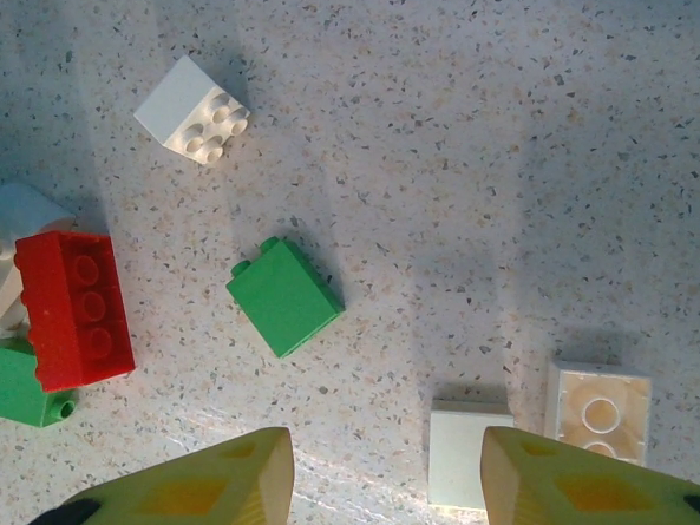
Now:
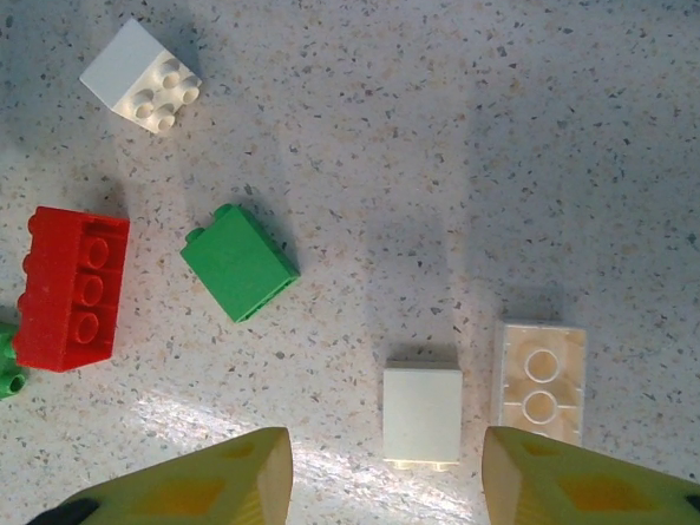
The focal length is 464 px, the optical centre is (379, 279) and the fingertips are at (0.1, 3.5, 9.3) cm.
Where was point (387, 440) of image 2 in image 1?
[433, 484]
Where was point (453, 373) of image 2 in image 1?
[503, 415]
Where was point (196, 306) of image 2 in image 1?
[240, 337]
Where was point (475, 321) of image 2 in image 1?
[526, 362]
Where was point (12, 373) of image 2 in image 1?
[62, 399]
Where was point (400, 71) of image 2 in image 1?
[451, 101]
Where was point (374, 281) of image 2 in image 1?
[421, 317]
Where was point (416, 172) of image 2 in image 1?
[466, 206]
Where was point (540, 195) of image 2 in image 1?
[598, 230]
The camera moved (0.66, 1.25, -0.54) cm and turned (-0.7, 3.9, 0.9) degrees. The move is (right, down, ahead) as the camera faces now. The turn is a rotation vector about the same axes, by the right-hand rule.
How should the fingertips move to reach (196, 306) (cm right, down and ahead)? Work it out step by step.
In image 1: (240, 337)
Lens distortion: small
Corrected for the turn = (240, 337) rotated by (0.7, -3.9, -0.9) degrees = (206, 335)
Shift in y = 335 − 306 = 29 px
Pixels from centre = 335 − 279 = 56 px
Depth = (focal length × move down − pixels from centre × move ahead) / shift = (464 × 1.25 − 56 × (-0.54)) / 29 = (580 − (-30.24)) / 29 = 610.24 / 29 = 21.0 cm
Right of the camera = (x − centre x) × depth / focal length = (196 − 379) × 21.0 / 464 = -8.3 cm
Down from the camera = (y − centre y) × depth / focal length = (306 − 279) × 21.0 / 464 = 1.2 cm
From the fingertips = (right, down, depth) − fingertips = (-8.3, 1.2, 21.0) − (0.1, 3.5, 9.3) = (-8.4, -2.3, 11.7) cm
Would the fingertips close on that exact spot? no
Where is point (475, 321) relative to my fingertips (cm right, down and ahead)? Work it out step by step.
In image 1: (526, 362)
Lens distortion: small
Corrected for the turn = (526, 362) rotated by (0.7, -3.9, -0.9) degrees = (493, 353)
Shift in y = 353 − 321 = 32 px
Pixels from centre = 353 − 279 = 74 px
Depth = (focal length × move down − pixels from centre × move ahead) / shift = (464 × 1.25 − 74 × (-0.54)) / 32 = (580 − (-39.96)) / 32 = 619.96 / 32 = 19.4 cm
Right of the camera = (x − centre x) × depth / focal length = (475 − 379) × 19.4 / 464 = 4.0 cm
Down from the camera = (y − centre y) × depth / focal length = (321 − 279) × 19.4 / 464 = 1.8 cm
From the fingertips = (right, down, depth) − fingertips = (4.0, 1.8, 19.4) − (0.1, 3.5, 9.3) = (3.9, -1.7, 10.1) cm
Would the fingertips close on that exact spot? no
